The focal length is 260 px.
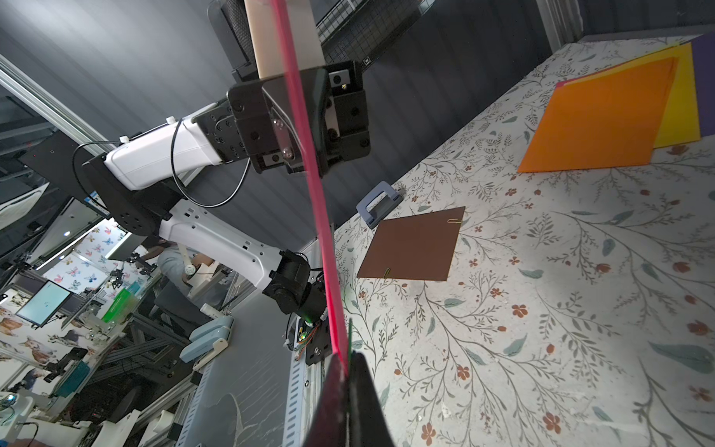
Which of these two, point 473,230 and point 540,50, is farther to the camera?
point 540,50

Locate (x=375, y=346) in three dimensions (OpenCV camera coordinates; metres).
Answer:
(0.027, 0.181, 0.418)

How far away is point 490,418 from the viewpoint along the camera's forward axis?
0.888 ft

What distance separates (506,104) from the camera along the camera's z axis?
1.957ft

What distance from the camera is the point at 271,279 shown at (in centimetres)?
46.3

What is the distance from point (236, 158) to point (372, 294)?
0.32m

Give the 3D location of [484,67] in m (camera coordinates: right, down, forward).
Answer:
(0.318, -0.363, 0.656)

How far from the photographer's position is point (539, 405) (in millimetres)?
253

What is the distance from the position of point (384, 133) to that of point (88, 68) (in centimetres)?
69.3

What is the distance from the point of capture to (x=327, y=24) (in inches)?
21.67

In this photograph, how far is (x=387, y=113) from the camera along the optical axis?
2.237 ft

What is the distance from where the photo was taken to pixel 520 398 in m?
0.27

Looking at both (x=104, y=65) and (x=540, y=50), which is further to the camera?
(x=540, y=50)

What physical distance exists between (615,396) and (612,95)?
41.7 centimetres

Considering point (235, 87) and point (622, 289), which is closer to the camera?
point (235, 87)

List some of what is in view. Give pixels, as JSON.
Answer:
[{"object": "green paperclip", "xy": [349, 333]}]

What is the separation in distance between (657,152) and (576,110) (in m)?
0.15

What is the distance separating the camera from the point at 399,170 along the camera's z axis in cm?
75.8
